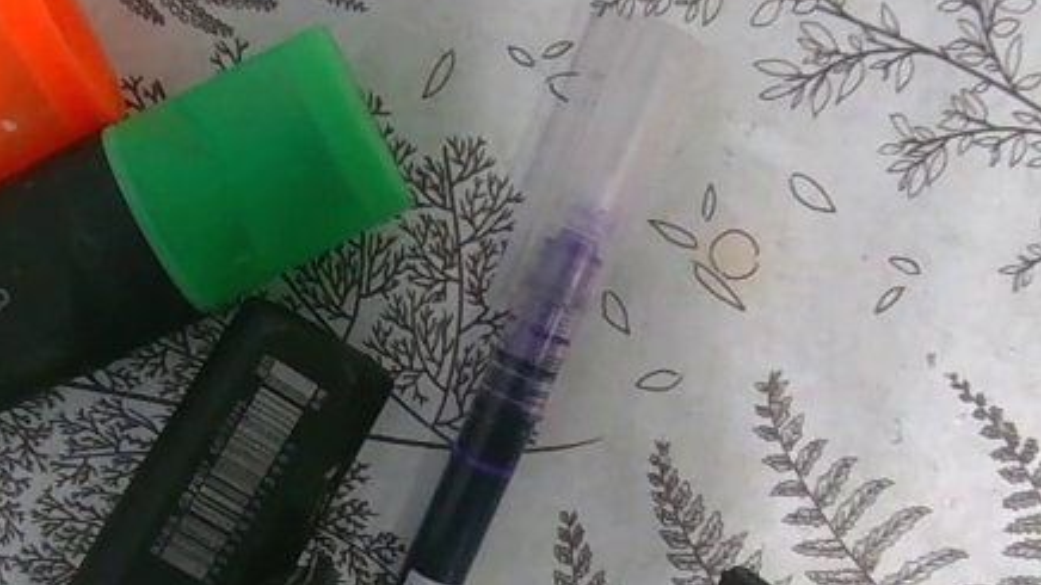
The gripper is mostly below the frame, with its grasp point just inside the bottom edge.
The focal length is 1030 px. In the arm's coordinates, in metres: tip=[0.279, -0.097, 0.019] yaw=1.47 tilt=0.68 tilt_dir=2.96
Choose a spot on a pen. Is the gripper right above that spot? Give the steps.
Pen: at (605, 137)
Spot straight below the gripper: (518, 555)
Gap right in the picture: about 0.013 m
Gap up in the picture: about 0.063 m
Picture right, in the arm's axes = (cos(yaw), sin(yaw)) = (cos(1.47), sin(1.47)) = (0.101, 0.995)
Picture up, in the arm's axes = (-sin(yaw), cos(yaw)) = (-0.995, 0.101)
Move = gap right * picture right + gap up * picture up = 0.013 * (0.101, 0.995) + 0.063 * (-0.995, 0.101) = (-0.061, 0.019) m
Goal = tip + move = (0.279, -0.097) + (-0.061, 0.019) = (0.218, -0.078) m
Distance to move = sqrt((-0.061)^2 + 0.019^2) = 0.064 m
Lined up (within 0.02 m)? 0.064 >= 0.02, so no
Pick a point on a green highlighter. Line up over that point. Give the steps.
Green highlighter: at (232, 180)
Spot straight below the gripper: (518, 555)
Gap right in the picture: about -0.037 m
Gap up in the picture: about 0.056 m
Picture right, in the arm's axes = (cos(yaw), sin(yaw)) = (cos(1.47), sin(1.47)) = (0.101, 0.995)
Picture up, in the arm's axes = (-sin(yaw), cos(yaw)) = (-0.995, 0.101)
Move = gap right * picture right + gap up * picture up = -0.037 * (0.101, 0.995) + 0.056 * (-0.995, 0.101) = (-0.059, -0.031) m
Goal = tip + move = (0.279, -0.097) + (-0.059, -0.031) = (0.220, -0.128) m
Distance to move = sqrt((-0.059)^2 + (-0.031)^2) = 0.067 m
Lined up to begin with (within 0.02 m)? 0.067 >= 0.02, so no
